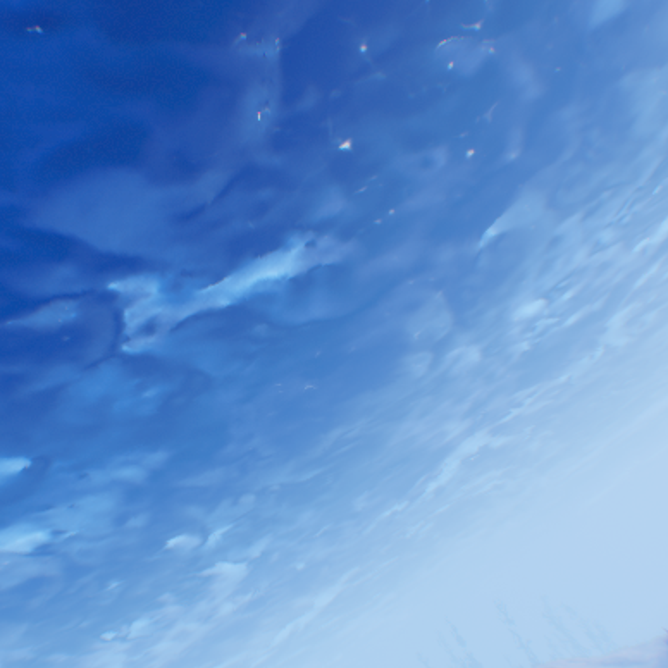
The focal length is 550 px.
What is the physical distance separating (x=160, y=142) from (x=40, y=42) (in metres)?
1.84

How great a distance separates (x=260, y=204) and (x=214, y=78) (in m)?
2.20

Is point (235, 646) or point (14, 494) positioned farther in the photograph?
point (235, 646)

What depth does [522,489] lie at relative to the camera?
42376 mm

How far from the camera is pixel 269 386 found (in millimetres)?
13136

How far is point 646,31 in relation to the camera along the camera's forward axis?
12.1 meters

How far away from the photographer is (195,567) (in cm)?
1859

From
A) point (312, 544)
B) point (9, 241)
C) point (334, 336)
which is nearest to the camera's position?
point (9, 241)

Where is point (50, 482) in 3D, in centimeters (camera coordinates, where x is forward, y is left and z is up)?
(1084, 611, -321)

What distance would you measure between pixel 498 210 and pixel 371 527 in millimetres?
18847

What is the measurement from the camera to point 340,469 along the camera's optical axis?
1946 cm

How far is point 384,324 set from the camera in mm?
14179

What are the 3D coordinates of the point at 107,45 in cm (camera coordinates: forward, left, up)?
(640, 260, 323)

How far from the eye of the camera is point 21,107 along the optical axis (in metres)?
6.21

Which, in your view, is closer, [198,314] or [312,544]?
[198,314]

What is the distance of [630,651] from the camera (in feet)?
58.6

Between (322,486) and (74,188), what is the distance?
49.0 ft

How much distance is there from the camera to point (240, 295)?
34.1ft

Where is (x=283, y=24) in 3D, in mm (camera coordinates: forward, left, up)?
(7550, 716, 3870)

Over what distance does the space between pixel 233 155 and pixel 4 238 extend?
3423 millimetres

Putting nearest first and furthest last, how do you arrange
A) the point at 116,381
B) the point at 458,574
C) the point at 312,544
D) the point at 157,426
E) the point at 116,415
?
the point at 116,381, the point at 116,415, the point at 157,426, the point at 312,544, the point at 458,574

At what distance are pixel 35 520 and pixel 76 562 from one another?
3037 millimetres
